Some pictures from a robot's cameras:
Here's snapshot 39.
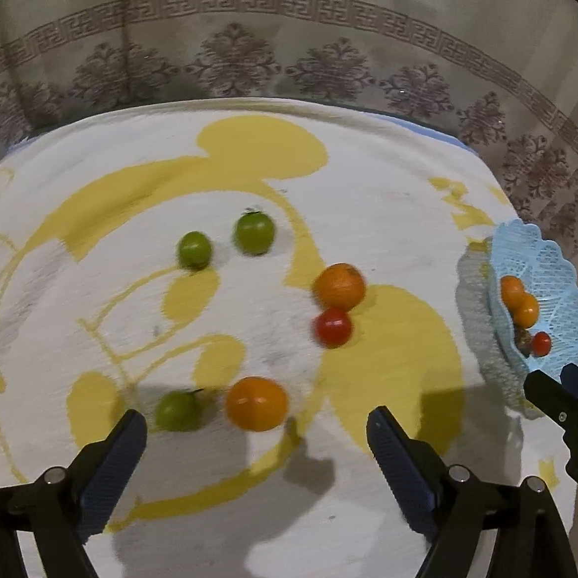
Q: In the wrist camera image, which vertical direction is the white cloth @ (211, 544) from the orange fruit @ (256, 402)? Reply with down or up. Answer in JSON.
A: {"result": "down"}
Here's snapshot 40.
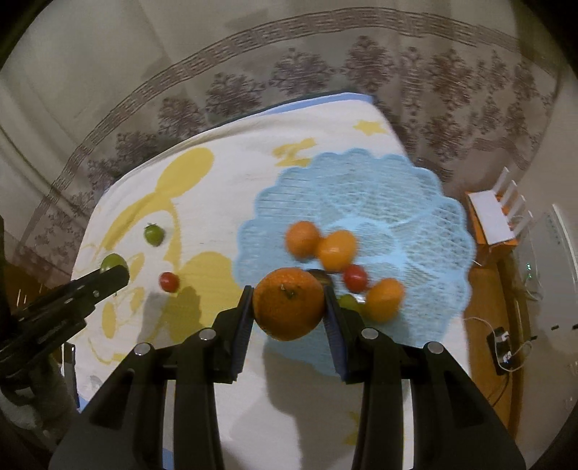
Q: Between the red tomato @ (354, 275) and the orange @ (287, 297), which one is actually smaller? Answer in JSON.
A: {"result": "red tomato"}
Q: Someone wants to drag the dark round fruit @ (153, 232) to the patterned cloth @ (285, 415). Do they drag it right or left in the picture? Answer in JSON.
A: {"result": "right"}
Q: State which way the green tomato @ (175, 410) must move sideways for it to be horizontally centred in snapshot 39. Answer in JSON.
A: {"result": "right"}
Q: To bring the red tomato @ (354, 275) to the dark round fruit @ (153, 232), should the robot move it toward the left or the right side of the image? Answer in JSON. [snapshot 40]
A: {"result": "left"}
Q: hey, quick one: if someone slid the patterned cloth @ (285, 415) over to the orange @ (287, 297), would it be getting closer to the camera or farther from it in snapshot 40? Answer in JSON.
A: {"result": "closer"}
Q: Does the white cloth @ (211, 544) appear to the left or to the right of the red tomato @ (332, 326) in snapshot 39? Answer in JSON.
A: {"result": "left"}
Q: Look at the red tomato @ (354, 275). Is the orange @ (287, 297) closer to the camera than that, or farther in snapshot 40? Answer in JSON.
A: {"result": "closer"}
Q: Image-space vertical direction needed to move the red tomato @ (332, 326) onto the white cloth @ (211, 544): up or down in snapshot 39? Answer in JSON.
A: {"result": "down"}
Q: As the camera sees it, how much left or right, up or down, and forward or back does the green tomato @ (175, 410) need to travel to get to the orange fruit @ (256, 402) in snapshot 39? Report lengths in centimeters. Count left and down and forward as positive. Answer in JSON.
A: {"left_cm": -5.3, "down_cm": -0.6, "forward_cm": 0.0}
